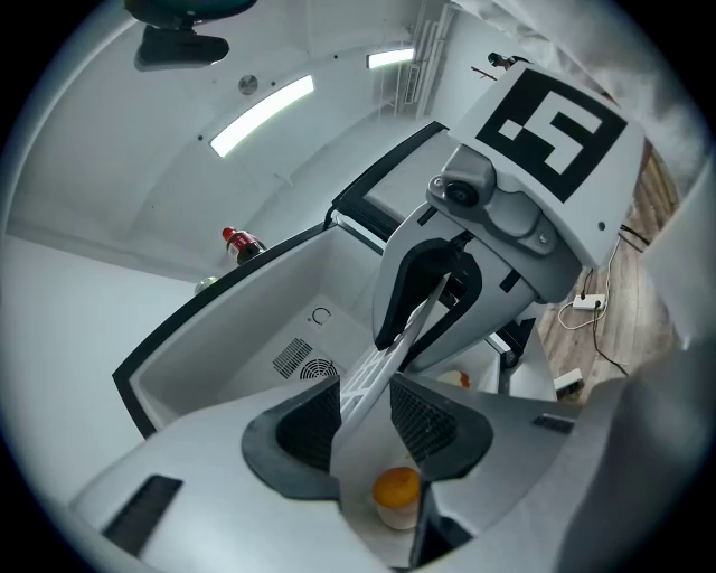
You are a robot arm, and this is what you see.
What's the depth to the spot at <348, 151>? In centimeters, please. About 289.9 cm
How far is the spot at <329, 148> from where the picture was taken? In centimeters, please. About 282.8 cm
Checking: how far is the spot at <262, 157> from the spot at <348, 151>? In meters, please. About 1.730 m
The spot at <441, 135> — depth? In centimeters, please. About 33.6 cm
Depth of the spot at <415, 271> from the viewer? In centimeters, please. About 12.5 cm
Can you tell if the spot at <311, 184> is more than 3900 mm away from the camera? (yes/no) No
